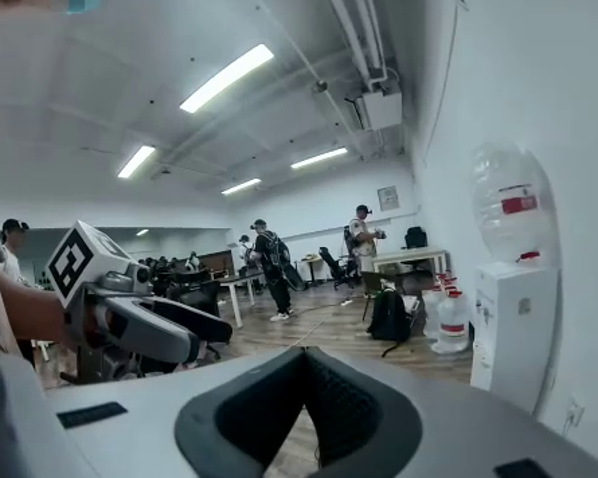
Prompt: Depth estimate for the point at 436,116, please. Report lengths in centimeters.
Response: approx. 171.0 cm

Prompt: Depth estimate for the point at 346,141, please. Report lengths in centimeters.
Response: approx. 443.2 cm

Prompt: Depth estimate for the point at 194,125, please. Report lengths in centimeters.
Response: approx. 333.4 cm

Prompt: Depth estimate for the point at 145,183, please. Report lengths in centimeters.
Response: approx. 455.6 cm

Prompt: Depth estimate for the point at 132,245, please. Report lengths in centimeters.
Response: approx. 485.5 cm

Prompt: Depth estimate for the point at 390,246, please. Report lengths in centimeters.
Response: approx. 473.8 cm

